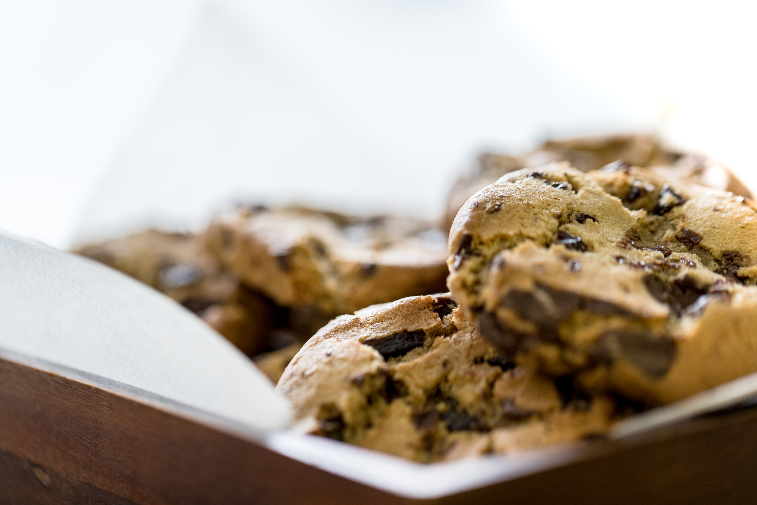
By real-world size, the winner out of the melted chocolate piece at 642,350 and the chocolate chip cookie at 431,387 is the chocolate chip cookie.
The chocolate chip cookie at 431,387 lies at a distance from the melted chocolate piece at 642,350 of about 0.047m.
